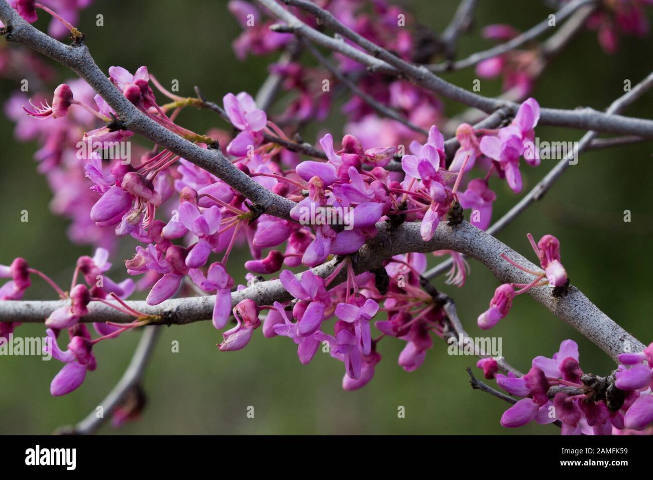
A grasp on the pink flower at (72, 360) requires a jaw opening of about 1cm.
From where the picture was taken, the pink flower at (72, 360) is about 16cm away.
